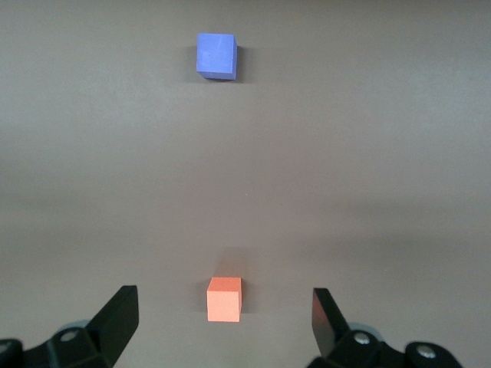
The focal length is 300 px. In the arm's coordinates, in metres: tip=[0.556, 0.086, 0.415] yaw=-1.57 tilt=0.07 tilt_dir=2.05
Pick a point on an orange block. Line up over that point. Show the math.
Orange block: at (224, 293)
Going straight down, the gripper lands at: (252, 184)
Error right in the image ≈ -0.053 m
Error up in the image ≈ -0.202 m
Image right, in the arm's axes = (cos(yaw), sin(yaw)) = (cos(-1.57), sin(-1.57)) = (0.001, -1.000)
Image up, in the arm's axes = (-sin(yaw), cos(yaw)) = (1.000, 0.001)
Move = error right × image right + error up × image up = -0.053 × (0.001, -1.000) + (-0.202) × (1.000, 0.001) = (-0.202, 0.053) m
Goal = tip + move = (0.556, 0.086) + (-0.202, 0.053) = (0.354, 0.139) m
Distance to move = √((-0.202)² + 0.053²) = 0.209 m
Lined up already (within 0.02 m)? 0.209 ≥ 0.02, so no
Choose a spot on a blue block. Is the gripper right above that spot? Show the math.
Blue block: at (217, 49)
Going straight down, the gripper lands at: (252, 184)
Error right in the image ≈ -0.054 m
Error up in the image ≈ 0.231 m
Image right, in the arm's axes = (cos(yaw), sin(yaw)) = (cos(-1.57), sin(-1.57)) = (0.001, -1.000)
Image up, in the arm's axes = (-sin(yaw), cos(yaw)) = (1.000, 0.001)
Move = error right × image right + error up × image up = -0.054 × (0.001, -1.000) + 0.231 × (1.000, 0.001) = (0.231, 0.054) m
Goal = tip + move = (0.556, 0.086) + (0.231, 0.054) = (0.787, 0.140) m
Distance to move = √(0.231² + 0.054²) = 0.237 m
Lined up (within 0.02 m)? 0.237 ≥ 0.02, so no
